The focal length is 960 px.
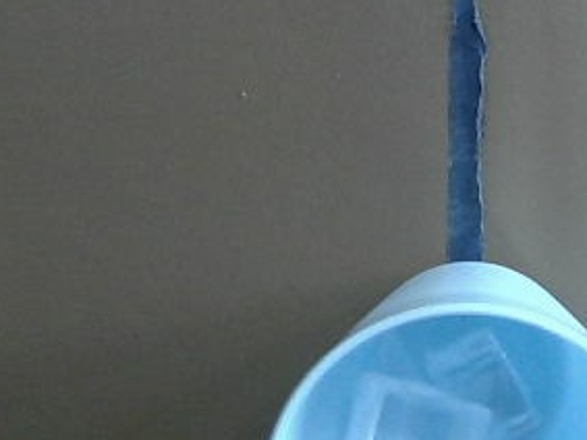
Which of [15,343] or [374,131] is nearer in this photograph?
[374,131]

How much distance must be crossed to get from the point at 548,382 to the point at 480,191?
0.052m

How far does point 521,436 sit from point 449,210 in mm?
61

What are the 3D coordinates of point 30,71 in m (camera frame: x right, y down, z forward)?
(-0.070, -0.040, 0.264)

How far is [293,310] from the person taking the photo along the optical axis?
26.3 cm

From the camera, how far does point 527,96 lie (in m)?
0.243

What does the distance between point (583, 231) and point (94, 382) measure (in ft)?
0.454

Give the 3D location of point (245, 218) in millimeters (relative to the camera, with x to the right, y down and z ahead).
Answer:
(-13, 0, 261)

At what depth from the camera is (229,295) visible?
266mm

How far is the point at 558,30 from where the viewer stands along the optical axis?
9.42 inches

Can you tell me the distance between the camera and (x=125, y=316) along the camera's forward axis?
27.1 centimetres

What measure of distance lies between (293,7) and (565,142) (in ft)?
0.261

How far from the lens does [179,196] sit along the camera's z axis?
0.863 ft

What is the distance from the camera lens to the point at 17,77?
0.868ft

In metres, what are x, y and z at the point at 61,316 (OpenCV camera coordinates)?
(-0.062, 0.025, 0.274)

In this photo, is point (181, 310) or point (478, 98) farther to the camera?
point (181, 310)

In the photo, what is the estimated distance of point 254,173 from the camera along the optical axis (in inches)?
10.19

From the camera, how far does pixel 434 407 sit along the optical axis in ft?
0.827

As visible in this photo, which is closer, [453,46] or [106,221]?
[453,46]

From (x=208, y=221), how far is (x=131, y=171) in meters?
0.025

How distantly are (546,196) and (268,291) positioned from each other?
78 millimetres
